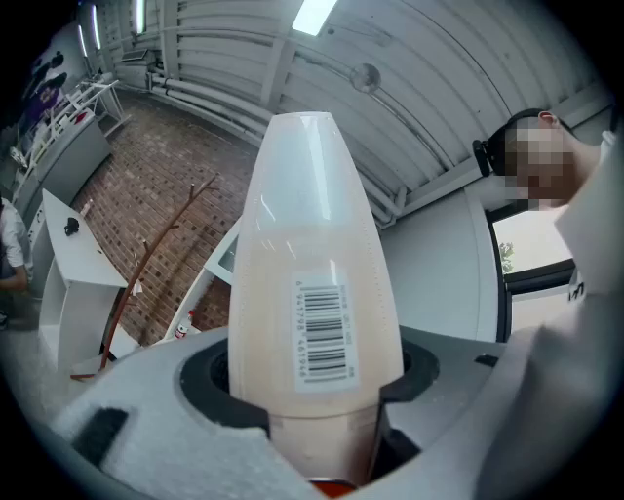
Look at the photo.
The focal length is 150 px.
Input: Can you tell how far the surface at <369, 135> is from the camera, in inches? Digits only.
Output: 47.1
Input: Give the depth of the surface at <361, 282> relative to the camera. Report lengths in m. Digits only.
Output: 0.072
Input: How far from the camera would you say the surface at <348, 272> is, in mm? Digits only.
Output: 74
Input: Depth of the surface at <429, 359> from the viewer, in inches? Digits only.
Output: 1.9
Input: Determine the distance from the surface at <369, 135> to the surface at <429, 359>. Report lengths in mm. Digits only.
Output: 1718
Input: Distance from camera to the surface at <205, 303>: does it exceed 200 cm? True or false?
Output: false
